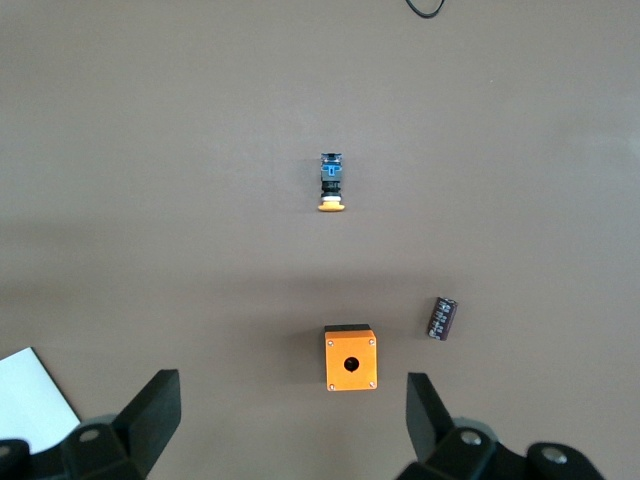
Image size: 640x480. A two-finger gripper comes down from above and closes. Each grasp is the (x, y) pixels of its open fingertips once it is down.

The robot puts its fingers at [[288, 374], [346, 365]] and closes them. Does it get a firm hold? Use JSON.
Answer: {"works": false, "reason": "finger_hits_object"}

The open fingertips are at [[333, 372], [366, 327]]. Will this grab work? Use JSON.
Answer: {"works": false, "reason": "finger_hits_object"}

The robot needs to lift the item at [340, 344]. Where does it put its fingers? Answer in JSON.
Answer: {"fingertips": [[319, 357], [379, 354]]}

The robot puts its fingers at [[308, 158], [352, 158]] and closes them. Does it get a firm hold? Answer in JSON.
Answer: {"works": true}

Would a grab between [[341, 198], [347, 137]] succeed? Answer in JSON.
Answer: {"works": false, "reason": "finger_hits_object"}

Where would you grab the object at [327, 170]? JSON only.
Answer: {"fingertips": [[314, 182], [346, 182]]}

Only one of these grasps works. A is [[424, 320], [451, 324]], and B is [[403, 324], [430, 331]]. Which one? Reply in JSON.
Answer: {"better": "A", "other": "finger_hits_object"}

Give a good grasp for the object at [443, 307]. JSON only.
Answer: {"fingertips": [[431, 342], [454, 292]]}

